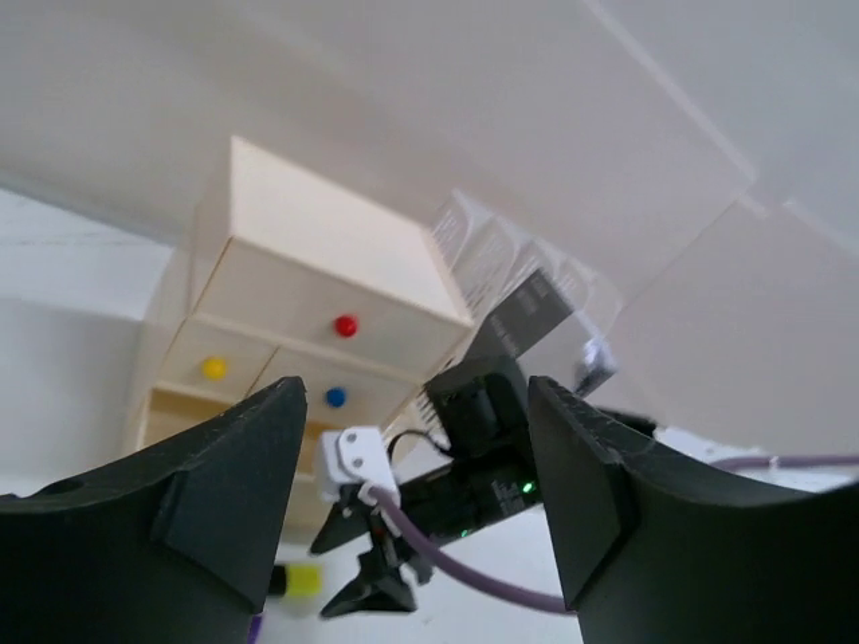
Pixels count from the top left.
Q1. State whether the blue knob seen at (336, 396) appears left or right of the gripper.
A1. Left

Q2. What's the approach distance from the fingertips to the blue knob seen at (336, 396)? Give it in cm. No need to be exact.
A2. Around 18 centimeters

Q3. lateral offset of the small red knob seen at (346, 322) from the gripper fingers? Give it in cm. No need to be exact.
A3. Left: 6 centimeters

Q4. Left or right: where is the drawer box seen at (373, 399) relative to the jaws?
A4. Left

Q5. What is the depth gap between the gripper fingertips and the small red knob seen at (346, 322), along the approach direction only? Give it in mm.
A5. Around 192 millimeters

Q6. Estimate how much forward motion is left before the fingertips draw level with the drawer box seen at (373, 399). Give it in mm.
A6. Around 187 millimeters

